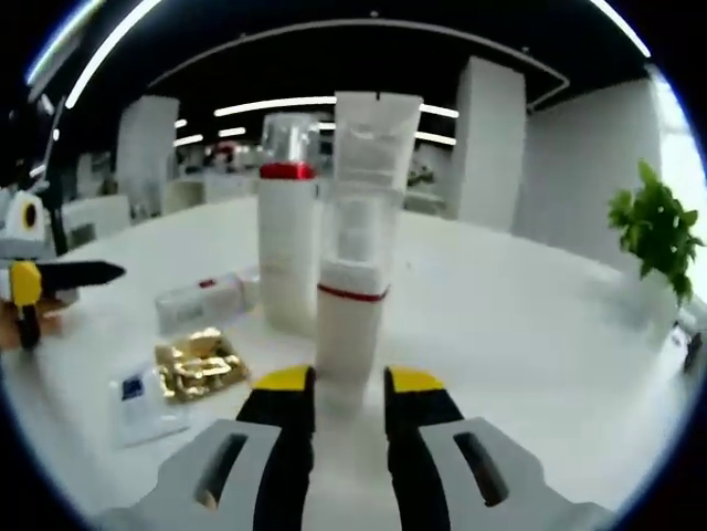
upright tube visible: 1
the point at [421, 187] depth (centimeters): 478.6
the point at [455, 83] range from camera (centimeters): 250.9
